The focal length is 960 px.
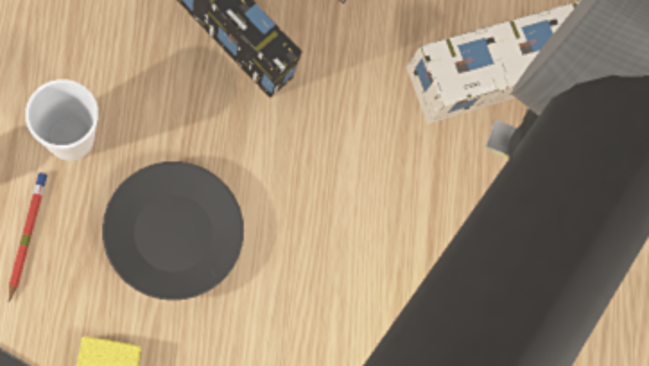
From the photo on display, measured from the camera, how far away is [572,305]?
0.473 metres

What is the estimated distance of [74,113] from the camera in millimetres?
1061

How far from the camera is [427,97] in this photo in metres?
1.114

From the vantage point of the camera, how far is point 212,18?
1.075 meters

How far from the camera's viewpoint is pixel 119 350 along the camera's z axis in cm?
99.7

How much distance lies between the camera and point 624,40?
0.535 meters
